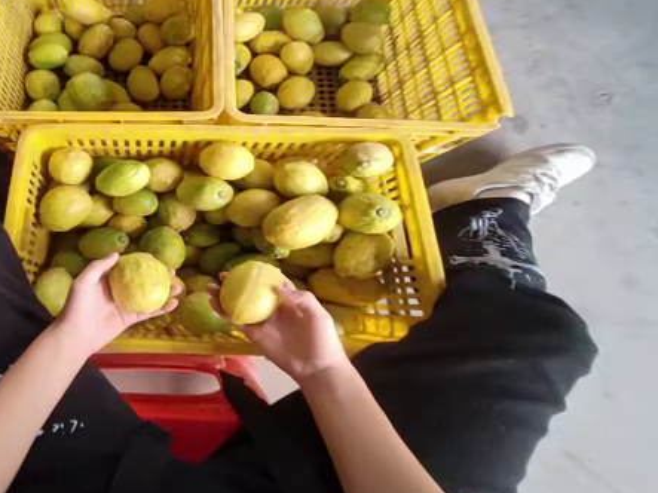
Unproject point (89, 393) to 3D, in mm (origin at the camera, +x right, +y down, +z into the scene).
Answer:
(-205, 177, 393)

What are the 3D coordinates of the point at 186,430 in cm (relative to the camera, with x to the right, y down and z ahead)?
(-12.7, 21.7, 43.2)

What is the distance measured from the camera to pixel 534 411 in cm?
50.8

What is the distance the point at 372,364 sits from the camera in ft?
1.65

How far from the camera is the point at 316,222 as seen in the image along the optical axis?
0.57 metres

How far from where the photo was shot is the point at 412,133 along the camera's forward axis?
2.143 ft

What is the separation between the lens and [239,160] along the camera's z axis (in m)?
0.57

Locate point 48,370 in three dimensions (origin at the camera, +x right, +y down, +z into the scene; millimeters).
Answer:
(-217, 139, 343)

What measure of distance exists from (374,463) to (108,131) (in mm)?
490

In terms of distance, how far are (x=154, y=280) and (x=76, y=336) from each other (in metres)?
0.10

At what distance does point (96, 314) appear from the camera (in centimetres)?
40.0

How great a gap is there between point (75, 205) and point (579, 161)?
0.79 meters

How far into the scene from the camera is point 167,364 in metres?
0.64

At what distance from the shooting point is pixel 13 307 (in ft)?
1.23

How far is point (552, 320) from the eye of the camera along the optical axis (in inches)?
22.21
